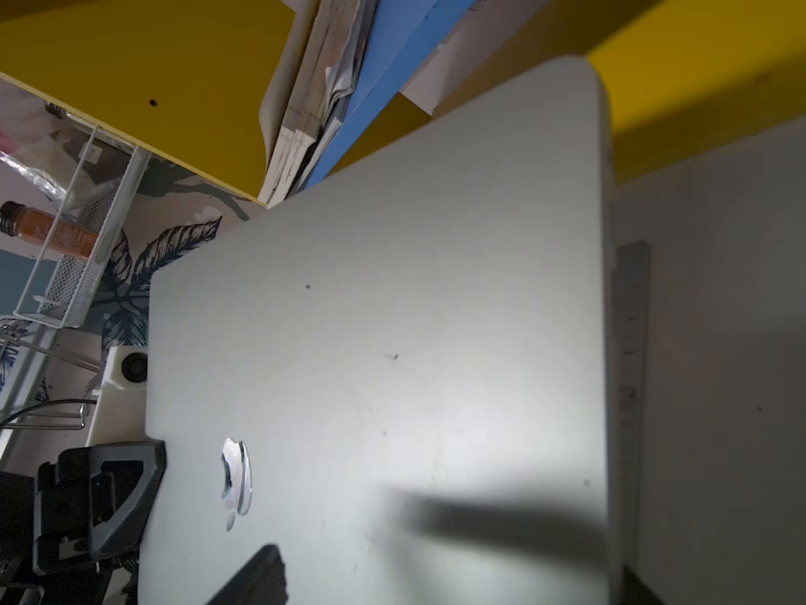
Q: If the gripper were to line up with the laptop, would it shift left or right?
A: left
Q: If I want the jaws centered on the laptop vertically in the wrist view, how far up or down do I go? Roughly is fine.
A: up by 4 cm
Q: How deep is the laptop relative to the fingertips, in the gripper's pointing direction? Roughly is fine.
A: 3 cm
